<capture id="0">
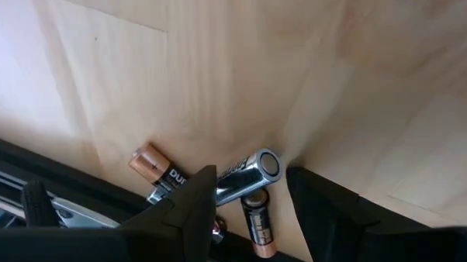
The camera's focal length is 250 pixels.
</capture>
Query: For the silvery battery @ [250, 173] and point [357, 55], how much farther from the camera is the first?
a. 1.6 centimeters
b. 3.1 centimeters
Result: b
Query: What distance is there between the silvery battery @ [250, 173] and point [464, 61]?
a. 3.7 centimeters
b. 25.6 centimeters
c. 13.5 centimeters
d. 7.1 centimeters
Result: d
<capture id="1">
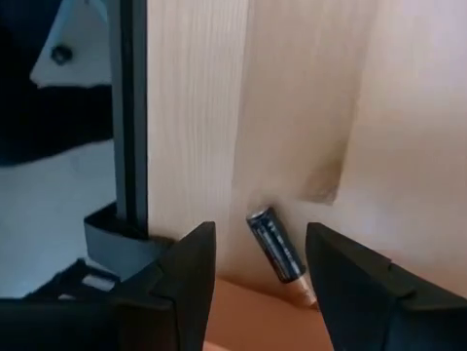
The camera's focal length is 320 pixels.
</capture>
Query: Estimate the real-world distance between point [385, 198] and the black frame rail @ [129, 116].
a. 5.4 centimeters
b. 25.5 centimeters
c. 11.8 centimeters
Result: c
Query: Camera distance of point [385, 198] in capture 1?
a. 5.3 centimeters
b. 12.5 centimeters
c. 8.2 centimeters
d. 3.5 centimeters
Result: b
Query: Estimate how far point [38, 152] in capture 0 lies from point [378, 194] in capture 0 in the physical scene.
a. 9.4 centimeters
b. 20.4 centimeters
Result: b
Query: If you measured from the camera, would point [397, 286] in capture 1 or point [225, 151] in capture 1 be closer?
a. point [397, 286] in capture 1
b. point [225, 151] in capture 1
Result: a
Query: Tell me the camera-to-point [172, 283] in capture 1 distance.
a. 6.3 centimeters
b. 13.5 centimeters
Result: a
